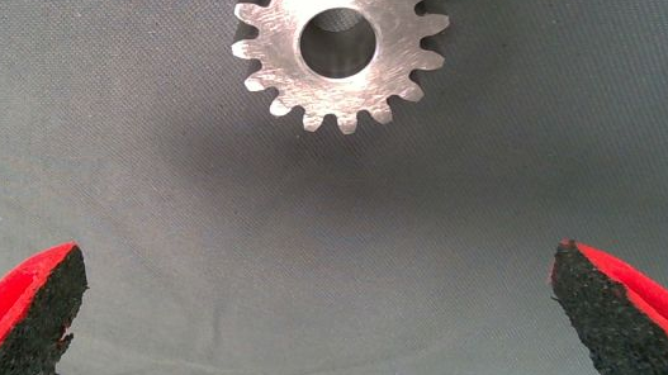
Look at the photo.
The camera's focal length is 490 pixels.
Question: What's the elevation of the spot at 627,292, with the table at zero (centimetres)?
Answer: It's 6.1 centimetres up.

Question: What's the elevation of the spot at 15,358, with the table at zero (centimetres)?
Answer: It's 7.7 centimetres up.

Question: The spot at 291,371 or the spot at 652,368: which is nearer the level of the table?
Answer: The spot at 291,371 is lower.

